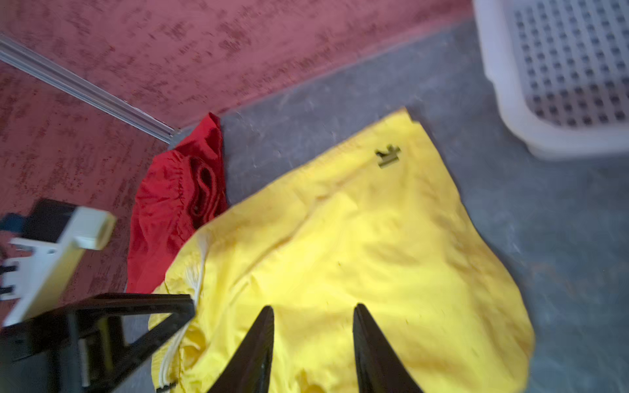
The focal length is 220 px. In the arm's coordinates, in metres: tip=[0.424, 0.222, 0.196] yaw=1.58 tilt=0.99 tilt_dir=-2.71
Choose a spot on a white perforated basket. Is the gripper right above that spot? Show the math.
White perforated basket: pixel (553, 45)
Going straight down, the gripper lands at: (398, 301)
Error right in the picture ~ 0.195 m
Error up in the picture ~ 0.234 m
Picture right, in the arm's axes = (cos(yaw), sin(yaw)) = (cos(1.58), sin(1.58)) = (-0.009, 1.000)
Picture up, in the arm's axes = (-sin(yaw), cos(yaw)) = (-1.000, -0.009)
Move = error right * picture right + error up * picture up = 0.195 * (-0.009, 1.000) + 0.234 * (-1.000, -0.009) = (-0.236, 0.193) m
New position = tip + move = (0.424, 0.222) + (-0.236, 0.193) = (0.188, 0.415) m
Distance to move = sqrt((-0.236)**2 + 0.193**2) = 0.305 m
Lined up (within 0.02 m)? 0.305 >= 0.02, so no
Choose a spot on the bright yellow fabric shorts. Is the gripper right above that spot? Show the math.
Bright yellow fabric shorts: pixel (352, 232)
Going straight down, the gripper lands at: (398, 301)
Error right in the picture ~ -0.046 m
Error up in the picture ~ 0.075 m
Picture right, in the arm's axes = (cos(yaw), sin(yaw)) = (cos(1.58), sin(1.58)) = (-0.009, 1.000)
Picture up, in the arm's axes = (-sin(yaw), cos(yaw)) = (-1.000, -0.009)
Move = error right * picture right + error up * picture up = -0.046 * (-0.009, 1.000) + 0.075 * (-1.000, -0.009) = (-0.075, -0.047) m
New position = tip + move = (0.424, 0.222) + (-0.075, -0.047) = (0.349, 0.175) m
Distance to move = sqrt((-0.075)**2 + (-0.047)**2) = 0.089 m
Lined up (within 0.02 m)? 0.089 >= 0.02, so no
